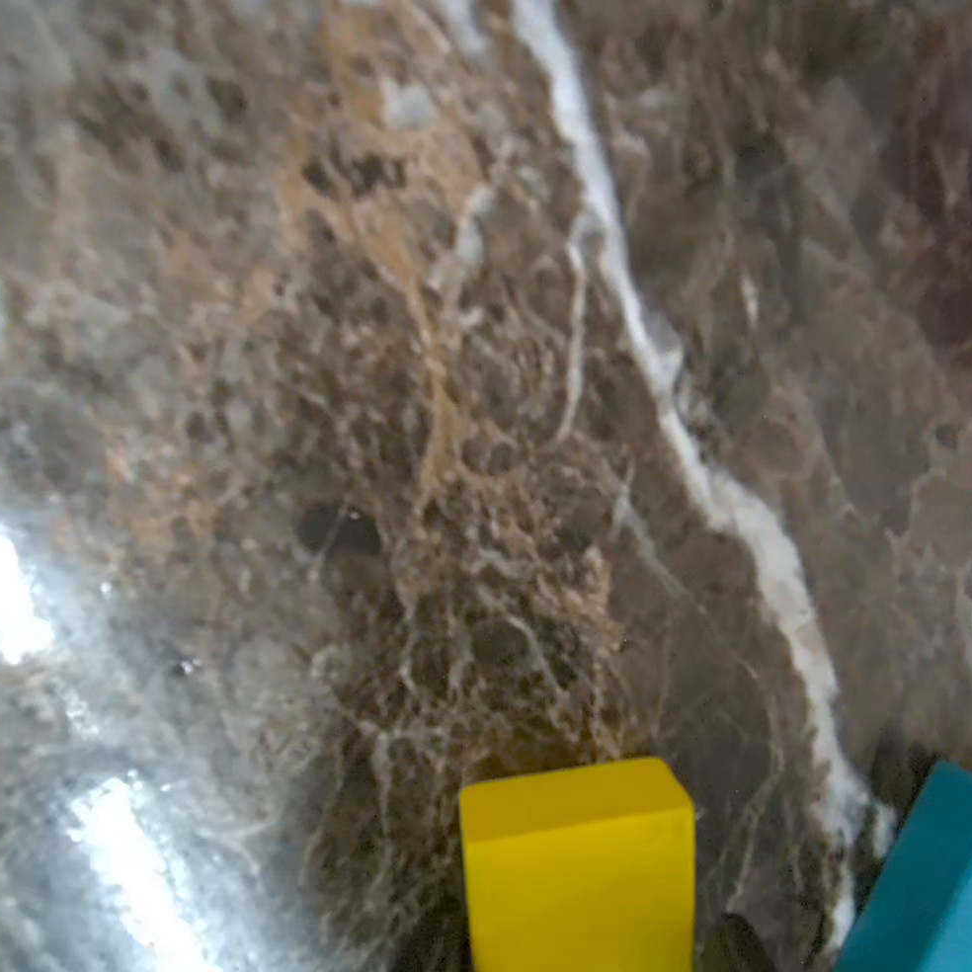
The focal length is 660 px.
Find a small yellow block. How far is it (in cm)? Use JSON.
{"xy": [577, 960], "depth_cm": 8.5}
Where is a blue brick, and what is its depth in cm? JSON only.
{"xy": [963, 938], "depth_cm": 10.3}
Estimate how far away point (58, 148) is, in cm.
7.1
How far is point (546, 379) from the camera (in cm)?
8.7
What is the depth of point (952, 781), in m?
0.109
